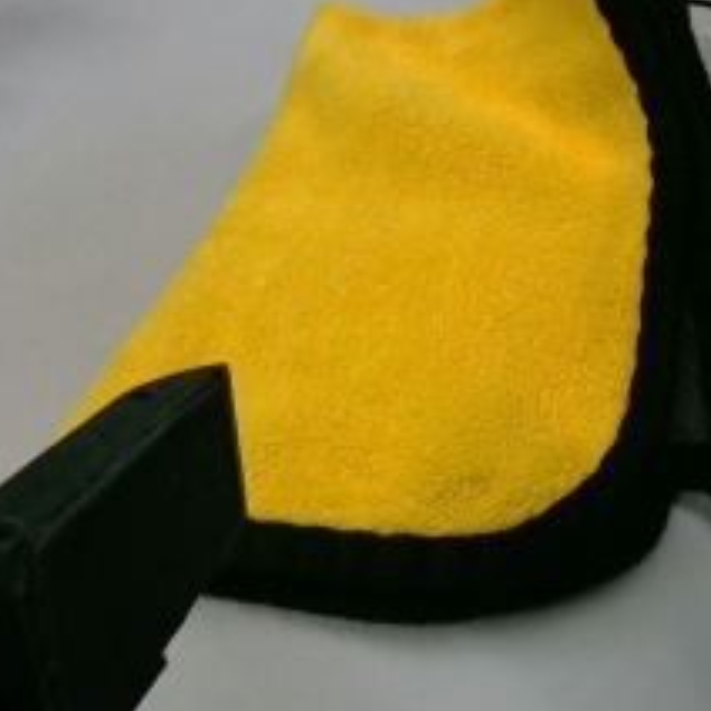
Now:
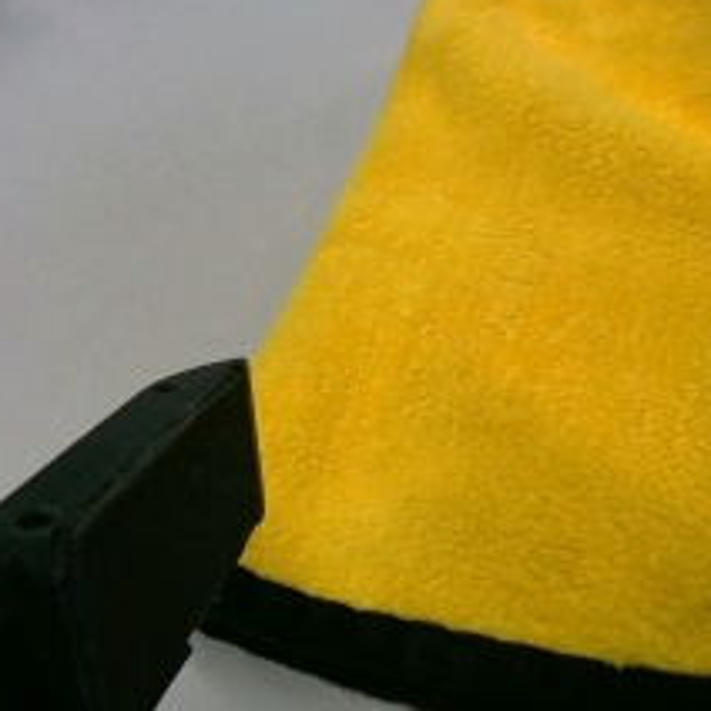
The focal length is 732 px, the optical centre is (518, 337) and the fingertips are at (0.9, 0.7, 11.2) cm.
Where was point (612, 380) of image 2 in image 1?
[420, 319]
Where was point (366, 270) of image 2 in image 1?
[233, 254]
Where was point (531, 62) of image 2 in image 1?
[385, 76]
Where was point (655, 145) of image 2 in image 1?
[477, 131]
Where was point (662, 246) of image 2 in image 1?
[479, 212]
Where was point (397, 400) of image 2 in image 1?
[244, 351]
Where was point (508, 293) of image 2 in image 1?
[347, 261]
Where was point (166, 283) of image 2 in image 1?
[82, 288]
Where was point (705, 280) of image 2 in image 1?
[510, 234]
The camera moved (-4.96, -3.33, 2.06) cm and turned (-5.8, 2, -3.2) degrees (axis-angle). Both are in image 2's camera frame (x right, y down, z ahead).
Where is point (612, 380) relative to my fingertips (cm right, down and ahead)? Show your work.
In image 1: (420, 319)
Lens distortion: small
Corrected for the turn = (420, 319) rotated by (5.8, -2, 3.2) degrees = (396, 238)
Disparity in x = 396 - 612 = -216 px
Pixels from centre = 396 - 518 = -122 px
Depth = (focal length * move right - pixels from centre * move ahead) / disparity = (732 * (-4.96) - (-122) * 2.06) / (-216) = (-3630.72 - (-251.32)) / (-216) = -3379.4 / (-216) = 15.6 cm
Right of the camera = (x - centre x) * depth / focal length = (612 - 518) * 15.6 / 732 = 2.0 cm
Down from the camera = (y - centre y) * depth / focal length = (380 - 337) * 15.6 / 732 = 0.9 cm
From the fingertips = (right, down, depth) - fingertips = (2.0, 0.9, 15.6) - (0.9, 0.7, 11.2) = (1.1, 0.2, 4.4) cm
Between the fingers? no
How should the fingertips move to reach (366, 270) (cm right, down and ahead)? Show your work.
In image 1: (233, 254)
Lens distortion: small
Corrected for the turn = (233, 254) rotated by (5.8, -2, 3.2) degrees = (205, 159)
Disparity in x = 205 - 366 = -161 px
Pixels from centre = 205 - 518 = -313 px
Depth = (focal length * move right - pixels from centre * move ahead) / disparity = (732 * (-4.96) - (-313) * 2.06) / (-161) = (-3630.72 - (-644.78)) / (-161) = -2985.94 / (-161) = 18.5 cm
Right of the camera = (x - centre x) * depth / focal length = (366 - 518) * 18.5 / 732 = -3.8 cm
Down from the camera = (y - centre y) * depth / focal length = (270 - 337) * 18.5 / 732 = -1.7 cm
From the fingertips = (right, down, depth) - fingertips = (-3.8, -1.7, 18.5) - (0.9, 0.7, 11.2) = (-4.7, -2.4, 7.3) cm
Between the fingers? no
